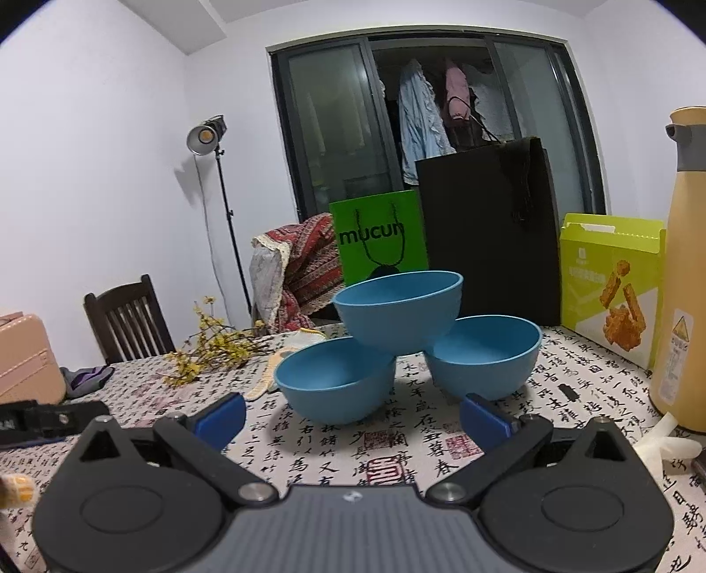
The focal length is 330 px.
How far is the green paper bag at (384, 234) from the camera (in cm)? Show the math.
Actual size ~ 17.2 cm
Edge pixels: (337, 244), (422, 227)
Size in pixels = sqrt((422 - 337)**2 + (244 - 227)**2) = 87 px
Depth = focal length * actual size / size in pixels = 330 * 17.2 / 87 = 65.2 cm
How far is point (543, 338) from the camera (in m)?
0.486
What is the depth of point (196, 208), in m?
1.841
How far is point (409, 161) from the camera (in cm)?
255.3
